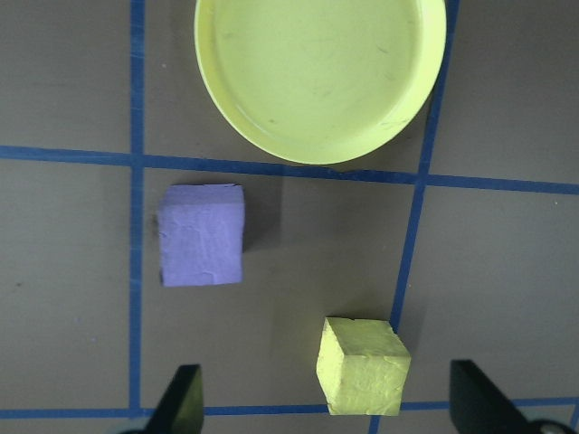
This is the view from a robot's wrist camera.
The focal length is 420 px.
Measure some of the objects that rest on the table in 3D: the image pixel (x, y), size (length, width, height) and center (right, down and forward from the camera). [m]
1. purple cube: [201, 227], [0.063, 0.057, 0.061], [-0.065, 0.009, 0.320] m
2. yellow cube: [363, 366], [0.063, 0.061, 0.062], [0.061, 0.129, 0.373] m

